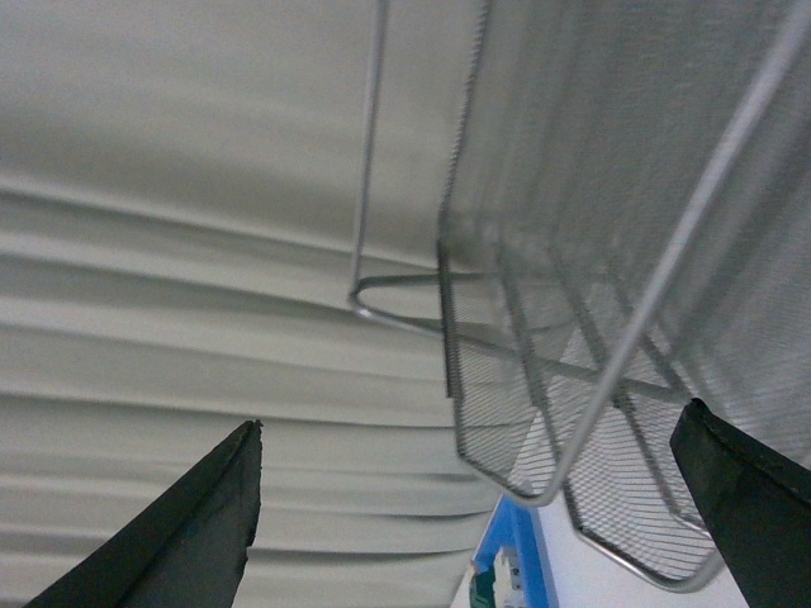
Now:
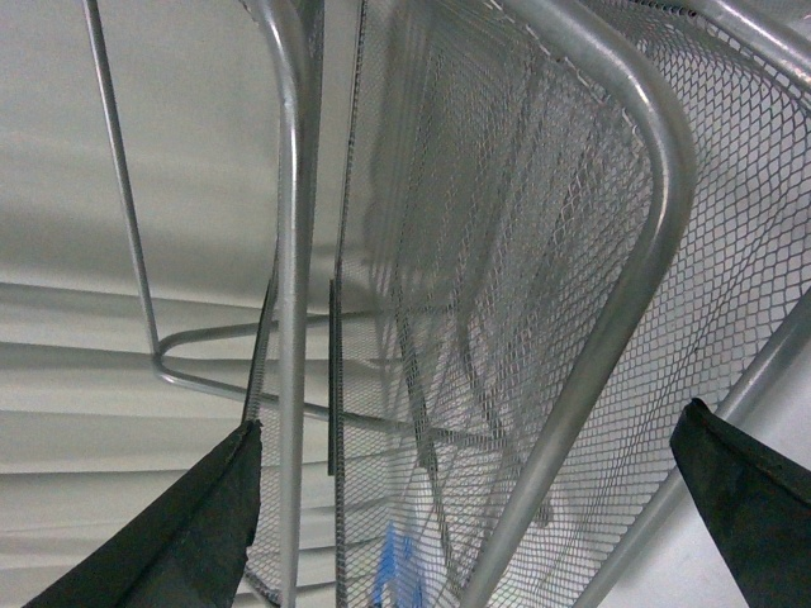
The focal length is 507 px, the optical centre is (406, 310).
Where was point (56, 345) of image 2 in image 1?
[236, 288]
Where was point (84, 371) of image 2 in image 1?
[255, 315]
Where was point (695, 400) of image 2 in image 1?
on the gripper
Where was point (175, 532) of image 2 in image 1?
on the gripper
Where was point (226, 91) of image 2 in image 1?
[421, 61]
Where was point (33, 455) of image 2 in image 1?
[195, 391]
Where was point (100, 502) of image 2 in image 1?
hidden
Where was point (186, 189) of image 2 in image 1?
[371, 151]
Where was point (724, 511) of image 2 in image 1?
on the gripper
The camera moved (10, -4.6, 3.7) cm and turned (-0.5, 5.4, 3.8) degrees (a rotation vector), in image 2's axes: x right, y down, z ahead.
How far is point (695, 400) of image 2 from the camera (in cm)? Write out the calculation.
In image 1: it moves with the camera, so can't triangulate
Estimated depth ~ 9.8 cm
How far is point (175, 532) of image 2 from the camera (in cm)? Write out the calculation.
In image 1: it moves with the camera, so can't triangulate
Estimated depth ~ 7.0 cm
